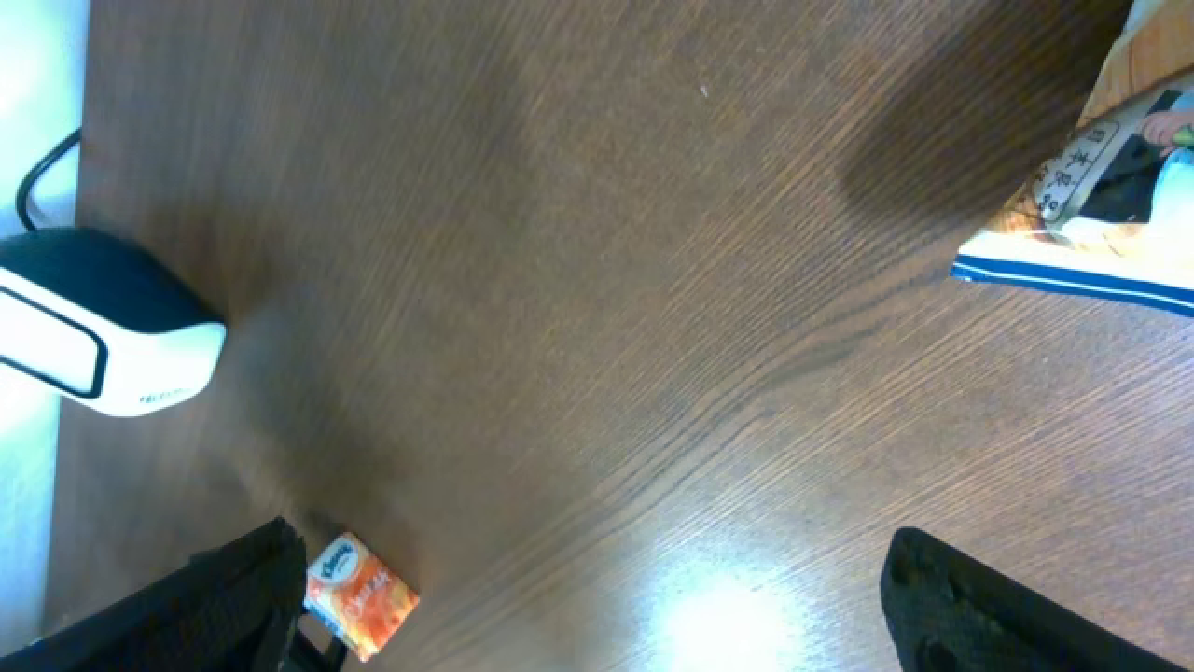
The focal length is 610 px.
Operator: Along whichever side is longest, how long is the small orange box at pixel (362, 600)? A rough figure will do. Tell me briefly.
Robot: End to end, the small orange box at pixel (362, 600) spans about 8 centimetres.
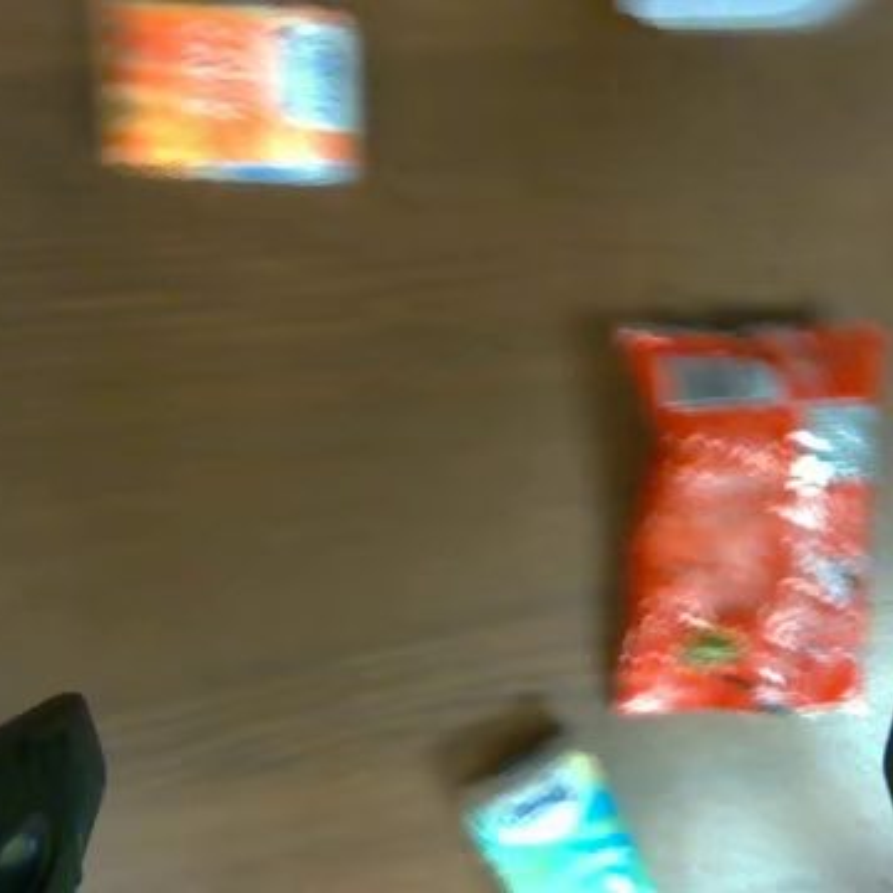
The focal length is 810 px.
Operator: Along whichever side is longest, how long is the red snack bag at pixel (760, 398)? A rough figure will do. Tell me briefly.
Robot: End to end, the red snack bag at pixel (760, 398) spans about 16 centimetres.
